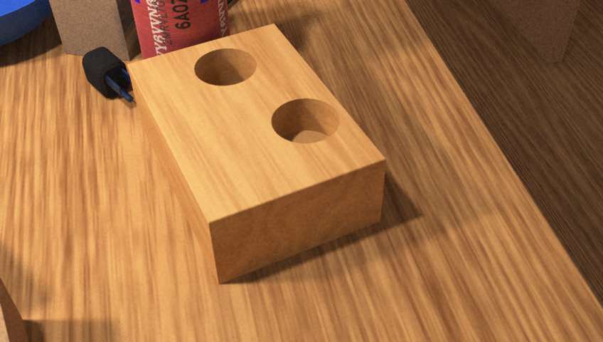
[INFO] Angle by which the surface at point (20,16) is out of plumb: 11 degrees
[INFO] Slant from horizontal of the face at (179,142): 0 degrees
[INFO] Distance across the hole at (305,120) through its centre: 4.0 centimetres
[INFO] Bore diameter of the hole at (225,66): 4.0 centimetres
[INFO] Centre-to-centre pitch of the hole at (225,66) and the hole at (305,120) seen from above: 7.4 centimetres
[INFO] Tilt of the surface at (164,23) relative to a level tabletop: 90 degrees
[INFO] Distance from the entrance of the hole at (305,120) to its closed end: 2.6 centimetres
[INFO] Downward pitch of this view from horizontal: 45 degrees
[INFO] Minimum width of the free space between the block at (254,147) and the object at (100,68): 2.0 centimetres
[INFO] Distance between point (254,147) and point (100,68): 16.2 centimetres
